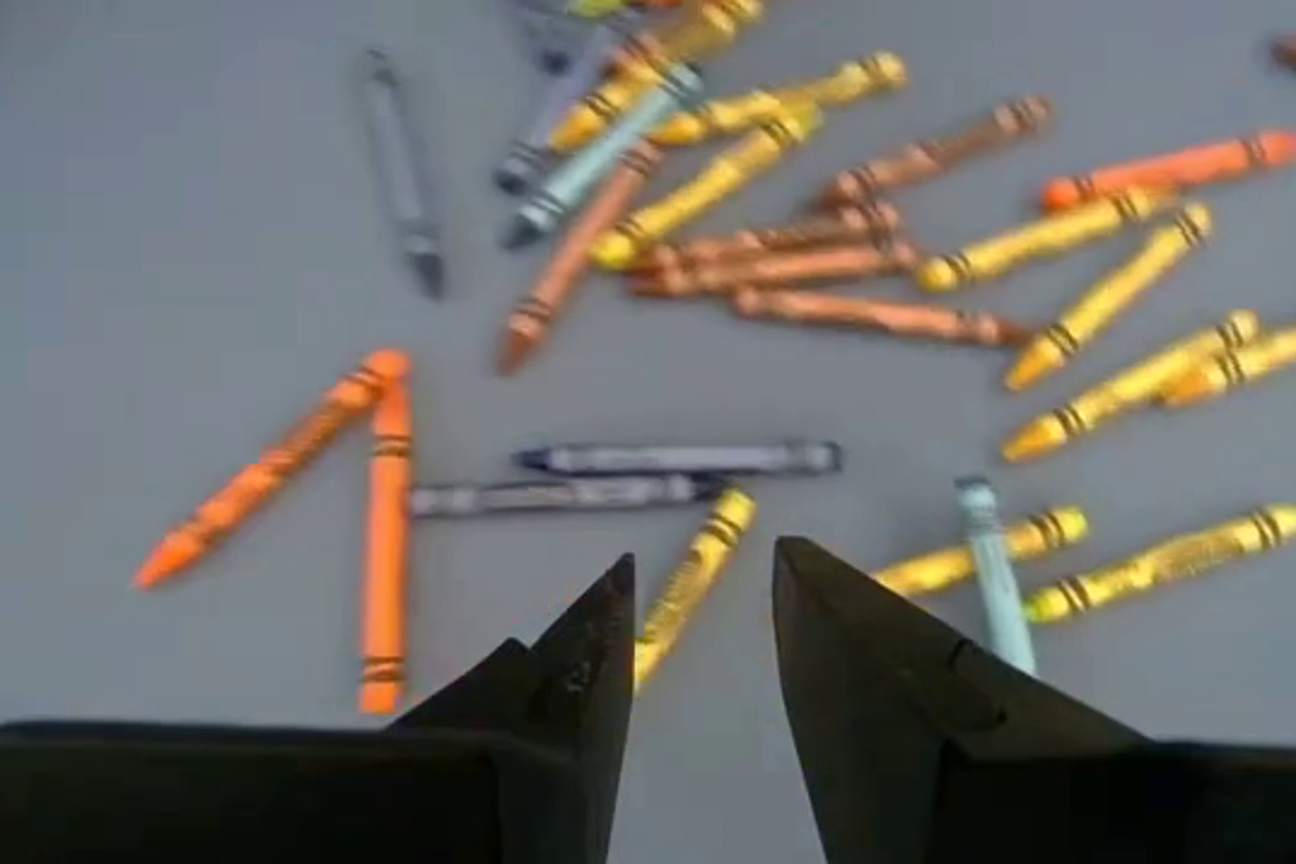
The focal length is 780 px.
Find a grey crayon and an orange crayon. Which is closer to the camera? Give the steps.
Grey crayon: pixel (394, 143), depth ≈ 25.2 cm
Orange crayon: pixel (360, 387), depth ≈ 22.4 cm
Comparison: 22.4 < 25.2
Closer to the camera: orange crayon
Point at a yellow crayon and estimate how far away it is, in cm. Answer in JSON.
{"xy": [1203, 551], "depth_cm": 21.4}
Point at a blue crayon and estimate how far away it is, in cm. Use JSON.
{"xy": [978, 498], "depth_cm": 20.7}
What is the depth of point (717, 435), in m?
0.228
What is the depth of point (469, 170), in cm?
25.2
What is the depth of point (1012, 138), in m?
0.259
